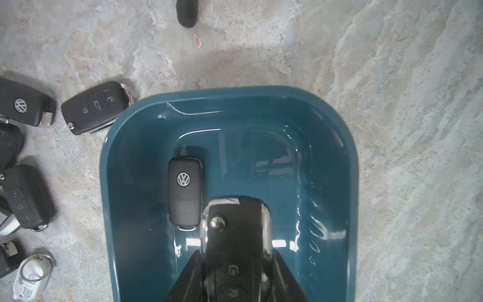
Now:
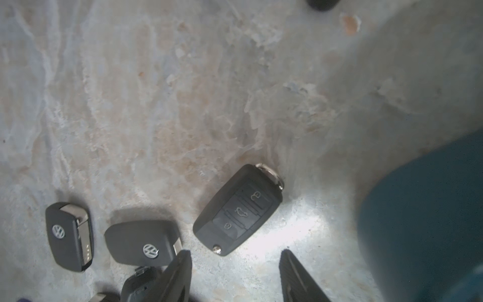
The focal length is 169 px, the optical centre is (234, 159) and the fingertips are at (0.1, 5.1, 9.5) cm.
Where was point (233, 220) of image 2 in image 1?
[90, 108]
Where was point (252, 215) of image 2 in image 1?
[103, 111]
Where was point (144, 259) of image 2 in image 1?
[12, 110]
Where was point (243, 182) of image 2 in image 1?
[106, 87]
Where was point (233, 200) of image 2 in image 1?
[95, 94]
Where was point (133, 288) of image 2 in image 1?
out of view
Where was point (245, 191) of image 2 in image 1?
[105, 93]
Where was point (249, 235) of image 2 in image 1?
[96, 125]
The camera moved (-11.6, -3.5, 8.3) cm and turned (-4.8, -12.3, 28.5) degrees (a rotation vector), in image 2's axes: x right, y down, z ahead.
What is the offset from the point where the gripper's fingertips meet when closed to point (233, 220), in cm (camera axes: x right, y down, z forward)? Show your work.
Same point in image 1: (90, 108)
Lens distortion: small
Corrected for the turn = (90, 108) rotated by (4.8, 12.3, -28.5) degrees = (133, 159)
Disparity in x = 133 - 233 = -100 px
Pixels from centre = 133 - 234 = -101 px
Depth = (focal length × move right - pixels from centre × move ahead) / disparity = (169 × (-11.6) - (-101) × 8.3) / (-100) = (-1960.4 - (-838.3)) / (-100) = -1122.1 / (-100) = 11.2 cm
Right of the camera ≈ 0.0 cm
Down from the camera ≈ 3.8 cm
Offset = (right, down, depth) - fingertips = (0.0, 3.8, 11.2) - (0.1, 5.1, 9.5) = (-0.1, -1.3, 1.7) cm
If I closed now, would that point be between the fingertips? no
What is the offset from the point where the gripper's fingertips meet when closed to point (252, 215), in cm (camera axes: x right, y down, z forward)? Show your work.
Same point in image 1: (103, 111)
Lens distortion: small
Corrected for the turn = (103, 111) rotated by (4.8, 12.3, -28.5) degrees = (143, 156)
Disparity in x = 143 - 252 = -109 px
Pixels from centre = 143 - 234 = -91 px
Depth = (focal length × move right - pixels from centre × move ahead) / disparity = (169 × (-11.6) - (-91) × 8.3) / (-109) = (-1960.4 - (-755.3)) / (-109) = -1205.1 / (-109) = 11.1 cm
Right of the camera ≈ 1.2 cm
Down from the camera ≈ 3.4 cm
Offset = (right, down, depth) - fingertips = (1.2, 3.4, 11.1) - (0.1, 5.1, 9.5) = (1.1, -1.7, 1.6) cm
If I closed now, would that point be between the fingertips? no
